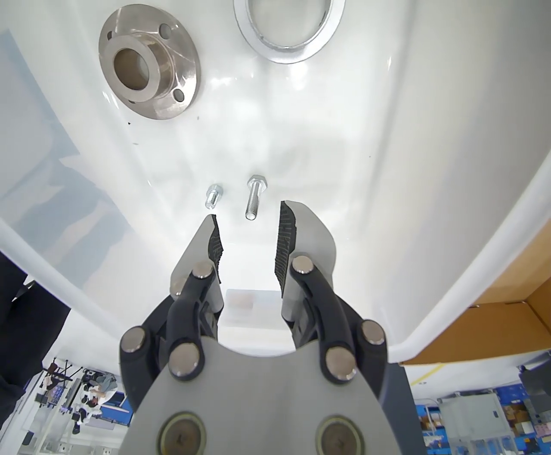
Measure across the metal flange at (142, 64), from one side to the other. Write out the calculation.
Actual size ≈ 4.9 cm
Opposite edges: (110, 87), (188, 34)
Apparent size = √((188 - 110)² + (87 - 34)²) = 94 px
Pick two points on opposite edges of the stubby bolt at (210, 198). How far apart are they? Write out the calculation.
Actual size ≈ 2.0 cm
Opposite edges: (205, 206), (219, 185)
Apparent size = √((219 - 205)² + (206 - 185)²) = 25 px
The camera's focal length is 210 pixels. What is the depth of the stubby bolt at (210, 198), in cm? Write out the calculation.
Distance = focal length × actual size / apparent size = 210 × 2.0 / 25 = 16.8 cm
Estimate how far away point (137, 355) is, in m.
0.063
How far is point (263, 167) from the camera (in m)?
0.153
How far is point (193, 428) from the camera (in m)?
0.045
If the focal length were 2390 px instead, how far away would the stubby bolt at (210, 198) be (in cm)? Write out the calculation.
Distance = focal length × actual size / apparent size = 2390 × 2.0 / 25 = 191.2 cm
